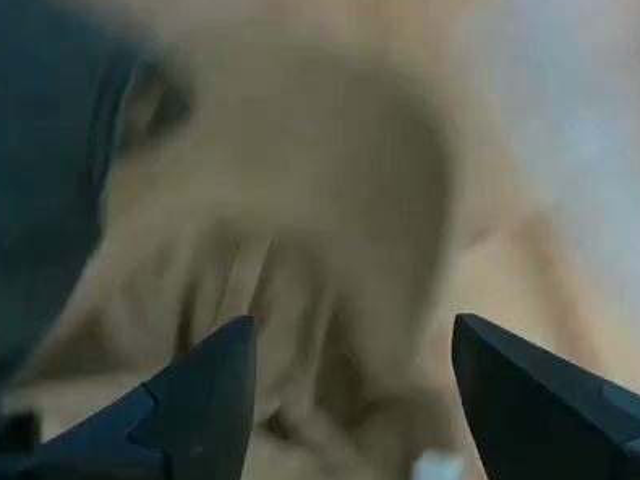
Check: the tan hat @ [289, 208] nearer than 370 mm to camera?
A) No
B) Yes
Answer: B)
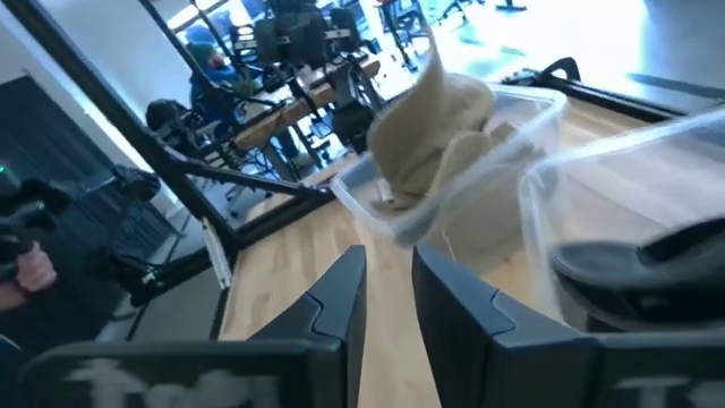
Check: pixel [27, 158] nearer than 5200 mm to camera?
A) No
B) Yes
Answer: B)
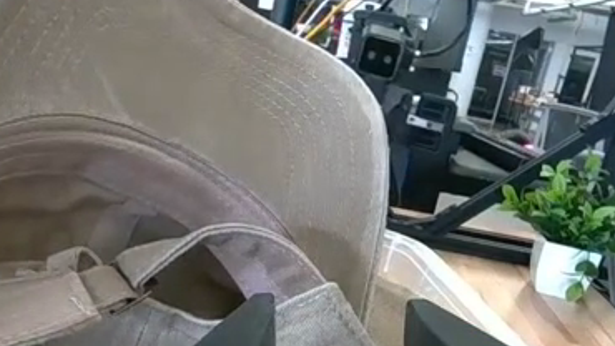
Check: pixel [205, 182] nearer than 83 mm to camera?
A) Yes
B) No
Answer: B)
